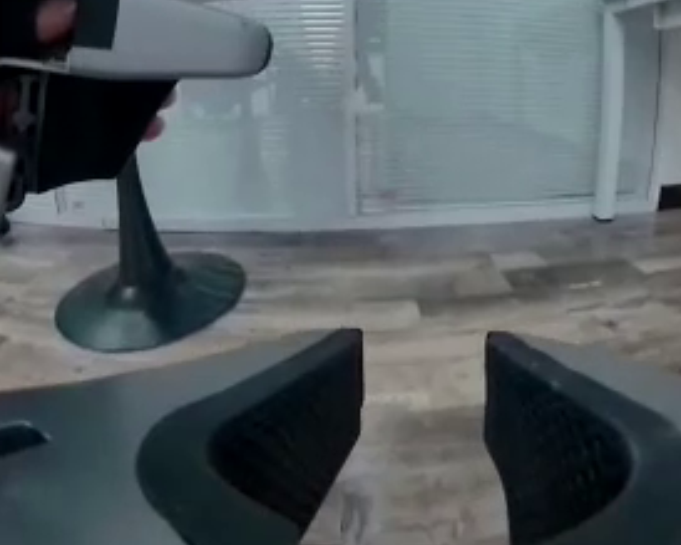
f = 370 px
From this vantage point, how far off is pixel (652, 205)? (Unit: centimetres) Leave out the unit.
106.3

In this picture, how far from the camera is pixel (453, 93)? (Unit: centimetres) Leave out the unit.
98.1

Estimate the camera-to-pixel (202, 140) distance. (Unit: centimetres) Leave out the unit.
111.6

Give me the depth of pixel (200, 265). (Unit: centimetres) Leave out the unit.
94.8

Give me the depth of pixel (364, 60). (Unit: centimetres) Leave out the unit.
96.5

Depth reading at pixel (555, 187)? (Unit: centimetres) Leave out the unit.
108.8

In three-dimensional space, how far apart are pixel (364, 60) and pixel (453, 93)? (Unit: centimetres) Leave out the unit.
29.0

